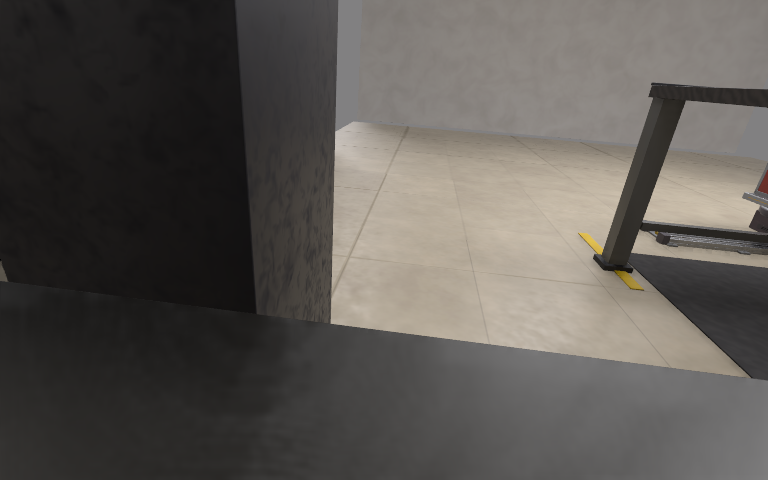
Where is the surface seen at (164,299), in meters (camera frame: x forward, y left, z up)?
(0.526, 0.299, -0.081)

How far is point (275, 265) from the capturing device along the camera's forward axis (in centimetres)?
57.0

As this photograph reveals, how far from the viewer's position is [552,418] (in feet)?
0.696

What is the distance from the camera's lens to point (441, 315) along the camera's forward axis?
1469 millimetres

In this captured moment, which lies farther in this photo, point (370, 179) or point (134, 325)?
point (370, 179)

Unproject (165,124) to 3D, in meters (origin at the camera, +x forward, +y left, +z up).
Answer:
(0.431, 0.244, 0.129)

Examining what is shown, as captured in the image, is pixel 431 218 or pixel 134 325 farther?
pixel 431 218

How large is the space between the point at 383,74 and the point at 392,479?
24.541ft

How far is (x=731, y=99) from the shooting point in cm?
126.1

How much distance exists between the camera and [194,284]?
0.510 meters

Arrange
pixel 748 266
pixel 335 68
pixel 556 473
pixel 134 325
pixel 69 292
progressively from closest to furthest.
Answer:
pixel 556 473, pixel 134 325, pixel 69 292, pixel 335 68, pixel 748 266

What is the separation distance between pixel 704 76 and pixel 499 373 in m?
8.620

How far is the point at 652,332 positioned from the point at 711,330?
0.251 meters

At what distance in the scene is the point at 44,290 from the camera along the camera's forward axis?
288 mm

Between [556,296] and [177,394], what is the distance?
5.585 ft

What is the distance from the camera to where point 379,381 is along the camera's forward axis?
0.748 feet

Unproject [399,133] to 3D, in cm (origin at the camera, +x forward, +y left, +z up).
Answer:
(599.1, -24.1, 165.6)

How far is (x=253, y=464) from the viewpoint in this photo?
175 millimetres

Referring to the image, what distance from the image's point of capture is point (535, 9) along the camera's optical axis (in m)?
6.342

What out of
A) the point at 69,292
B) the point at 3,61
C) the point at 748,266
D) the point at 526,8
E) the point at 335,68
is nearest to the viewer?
the point at 69,292

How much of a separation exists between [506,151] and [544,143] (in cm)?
142.3

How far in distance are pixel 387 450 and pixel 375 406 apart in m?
0.027

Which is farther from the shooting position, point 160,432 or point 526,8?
point 526,8
